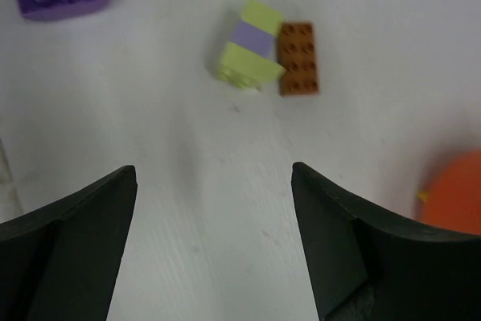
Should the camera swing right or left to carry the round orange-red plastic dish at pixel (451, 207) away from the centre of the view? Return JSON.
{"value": "left"}

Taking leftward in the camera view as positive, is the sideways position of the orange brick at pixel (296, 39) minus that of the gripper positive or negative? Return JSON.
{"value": "negative"}

